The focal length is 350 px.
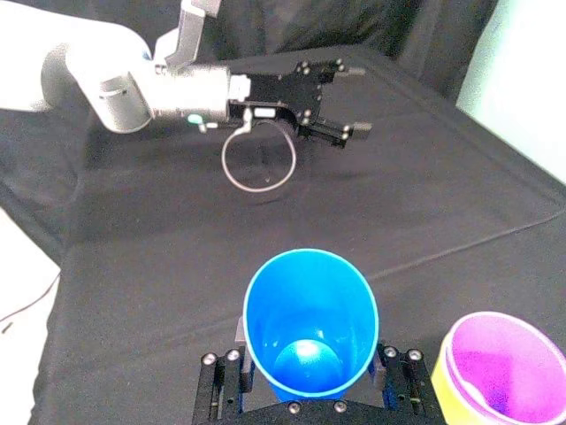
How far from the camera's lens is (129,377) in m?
0.281

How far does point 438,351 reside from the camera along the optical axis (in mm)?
294

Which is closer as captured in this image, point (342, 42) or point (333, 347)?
point (333, 347)

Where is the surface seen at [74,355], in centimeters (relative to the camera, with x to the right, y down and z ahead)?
(-18.0, 11.7, 29.4)

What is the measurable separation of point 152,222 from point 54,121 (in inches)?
24.16

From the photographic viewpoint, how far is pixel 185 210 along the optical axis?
1.371ft

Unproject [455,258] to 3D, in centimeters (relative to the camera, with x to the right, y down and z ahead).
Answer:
(17.8, 4.2, 36.3)

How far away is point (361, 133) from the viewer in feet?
1.174

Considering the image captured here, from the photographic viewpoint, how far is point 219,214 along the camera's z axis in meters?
0.412

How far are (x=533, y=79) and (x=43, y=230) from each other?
131.8cm

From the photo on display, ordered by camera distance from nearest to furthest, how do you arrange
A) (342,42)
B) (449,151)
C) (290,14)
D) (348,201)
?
1. (348,201)
2. (449,151)
3. (290,14)
4. (342,42)

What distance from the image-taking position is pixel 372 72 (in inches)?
27.10

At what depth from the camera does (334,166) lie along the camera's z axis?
475 millimetres

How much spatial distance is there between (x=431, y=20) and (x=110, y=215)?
77.0 cm

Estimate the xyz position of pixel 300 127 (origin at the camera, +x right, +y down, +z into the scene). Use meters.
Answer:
(0.014, -0.093, 0.357)

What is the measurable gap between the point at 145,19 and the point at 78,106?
283 mm

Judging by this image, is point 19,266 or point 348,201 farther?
point 19,266

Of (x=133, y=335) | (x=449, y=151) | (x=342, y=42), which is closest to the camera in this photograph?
(x=133, y=335)

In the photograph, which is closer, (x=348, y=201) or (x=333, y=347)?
(x=333, y=347)

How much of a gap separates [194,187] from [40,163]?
0.678 metres

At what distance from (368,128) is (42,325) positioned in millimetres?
1167

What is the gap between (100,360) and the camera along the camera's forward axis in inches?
11.44

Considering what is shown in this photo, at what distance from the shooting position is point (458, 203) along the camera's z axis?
421 millimetres
